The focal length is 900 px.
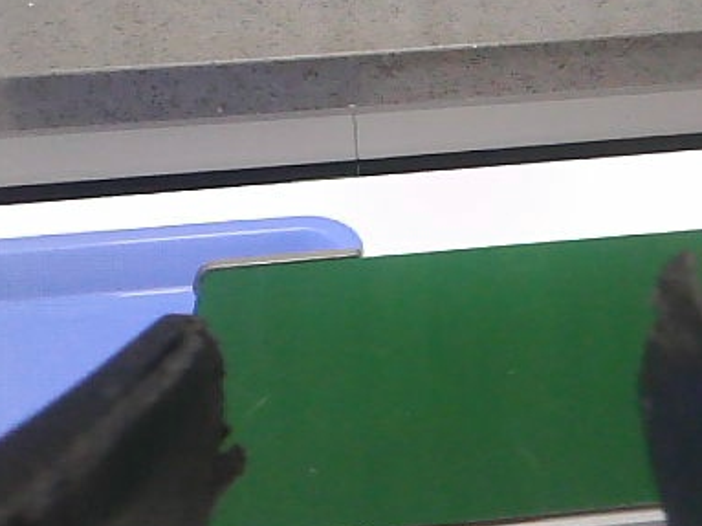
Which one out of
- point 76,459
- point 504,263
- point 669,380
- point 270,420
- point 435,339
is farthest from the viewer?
point 504,263

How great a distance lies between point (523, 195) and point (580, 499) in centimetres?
29.1

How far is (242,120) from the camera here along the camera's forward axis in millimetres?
598

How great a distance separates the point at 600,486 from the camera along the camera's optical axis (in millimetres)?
330

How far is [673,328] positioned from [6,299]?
50.0cm

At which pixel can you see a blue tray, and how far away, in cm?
(13, 336), 52.6 cm

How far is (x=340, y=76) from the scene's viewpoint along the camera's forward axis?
57.1cm

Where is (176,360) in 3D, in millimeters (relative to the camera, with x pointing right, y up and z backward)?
(-19, -11, -104)

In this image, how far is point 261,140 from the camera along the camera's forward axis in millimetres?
609

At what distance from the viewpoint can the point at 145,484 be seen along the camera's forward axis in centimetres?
9.5

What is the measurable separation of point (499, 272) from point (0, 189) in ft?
1.223

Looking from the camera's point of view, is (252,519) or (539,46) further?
(539,46)

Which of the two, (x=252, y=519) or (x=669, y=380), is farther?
(x=252, y=519)

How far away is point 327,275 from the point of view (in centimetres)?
43.5

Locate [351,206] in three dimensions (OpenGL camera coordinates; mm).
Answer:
(0, 37, -595)

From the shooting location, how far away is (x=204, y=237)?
530 mm

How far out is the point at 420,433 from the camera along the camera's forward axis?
357mm

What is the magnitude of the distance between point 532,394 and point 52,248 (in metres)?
0.301
